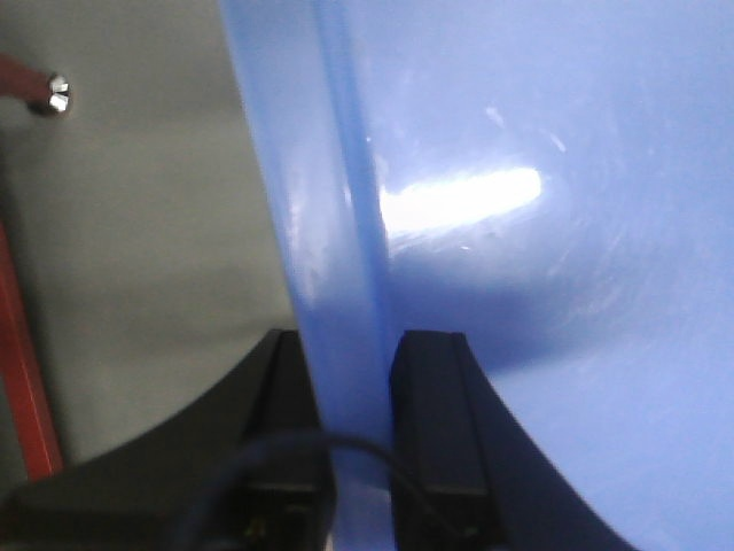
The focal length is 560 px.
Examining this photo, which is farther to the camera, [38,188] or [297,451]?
[38,188]

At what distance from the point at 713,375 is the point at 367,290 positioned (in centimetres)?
11.6

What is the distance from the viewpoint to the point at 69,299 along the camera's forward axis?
0.98 meters

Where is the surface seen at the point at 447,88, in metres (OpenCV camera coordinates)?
(0.023, -0.040, 0.141)

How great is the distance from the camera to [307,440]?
83 millimetres

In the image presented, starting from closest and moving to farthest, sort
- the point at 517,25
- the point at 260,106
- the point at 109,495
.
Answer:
the point at 109,495
the point at 260,106
the point at 517,25

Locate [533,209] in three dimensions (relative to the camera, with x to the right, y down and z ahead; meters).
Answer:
(0.047, -0.011, 0.148)

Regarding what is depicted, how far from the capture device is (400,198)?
0.15 metres

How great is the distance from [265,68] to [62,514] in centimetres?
6.4

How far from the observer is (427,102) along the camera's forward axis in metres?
0.14

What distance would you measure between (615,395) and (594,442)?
0.049 feet

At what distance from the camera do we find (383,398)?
9.3cm

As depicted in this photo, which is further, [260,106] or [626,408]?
[626,408]

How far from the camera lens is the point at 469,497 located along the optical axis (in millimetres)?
69

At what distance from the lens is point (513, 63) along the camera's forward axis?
14.1cm

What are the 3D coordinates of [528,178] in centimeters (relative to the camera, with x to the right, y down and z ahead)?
(4.5, -1.9, 14.7)

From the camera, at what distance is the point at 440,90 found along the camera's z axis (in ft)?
0.46

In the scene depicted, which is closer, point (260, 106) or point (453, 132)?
point (260, 106)

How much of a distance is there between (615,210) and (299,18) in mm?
103

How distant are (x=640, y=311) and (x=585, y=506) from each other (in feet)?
0.33

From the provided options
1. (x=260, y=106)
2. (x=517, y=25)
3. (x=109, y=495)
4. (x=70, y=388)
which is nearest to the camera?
(x=109, y=495)

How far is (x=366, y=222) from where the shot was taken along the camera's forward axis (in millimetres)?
144

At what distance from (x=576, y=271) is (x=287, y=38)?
101 mm
